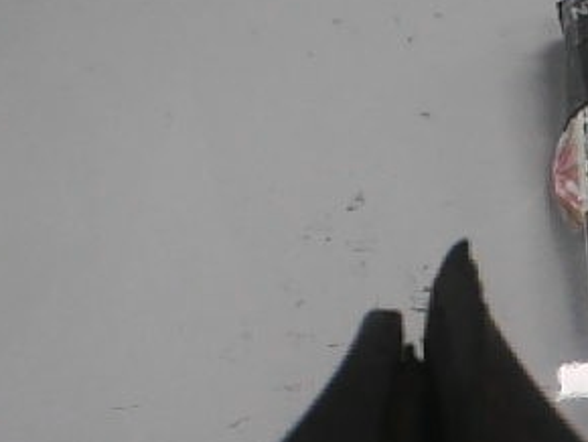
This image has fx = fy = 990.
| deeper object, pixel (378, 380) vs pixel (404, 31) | pixel (404, 31) |
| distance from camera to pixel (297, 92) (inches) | 14.2 |
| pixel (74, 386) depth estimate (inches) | 13.9 |
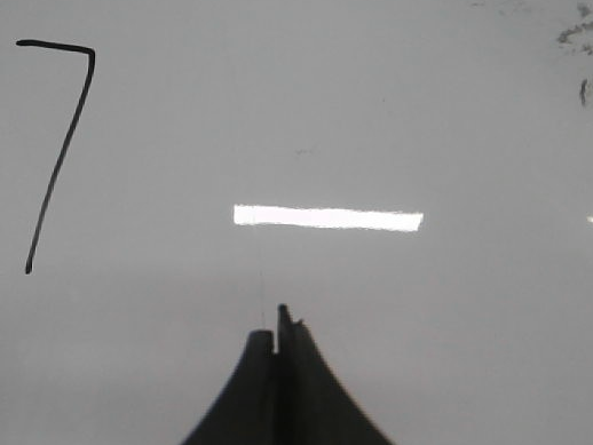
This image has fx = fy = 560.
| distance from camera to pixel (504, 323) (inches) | 12.3 |
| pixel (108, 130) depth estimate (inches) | 12.4 |
